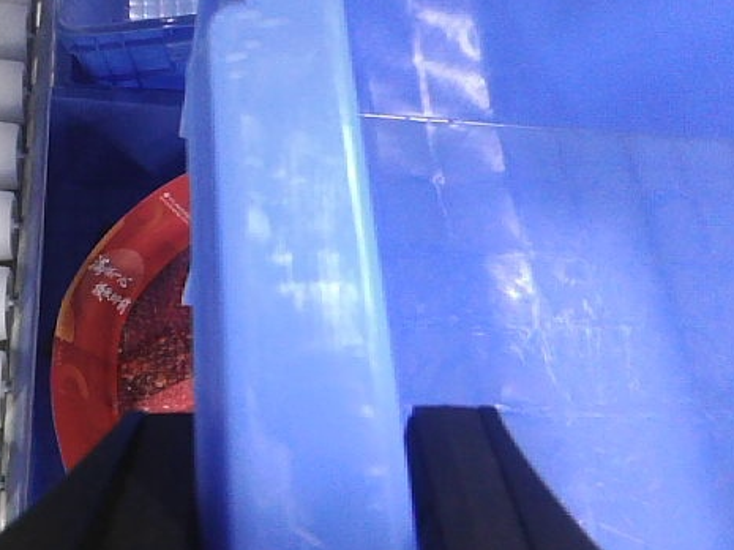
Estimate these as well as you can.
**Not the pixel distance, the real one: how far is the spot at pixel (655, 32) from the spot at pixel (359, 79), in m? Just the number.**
0.108

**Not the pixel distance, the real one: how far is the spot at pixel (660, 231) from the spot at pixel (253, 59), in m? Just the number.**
0.274

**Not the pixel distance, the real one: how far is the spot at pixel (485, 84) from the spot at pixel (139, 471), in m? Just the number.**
0.255

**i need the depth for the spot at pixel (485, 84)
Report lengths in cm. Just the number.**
31.5

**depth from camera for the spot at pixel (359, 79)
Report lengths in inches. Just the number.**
11.8

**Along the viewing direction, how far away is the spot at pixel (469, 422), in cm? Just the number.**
10.1

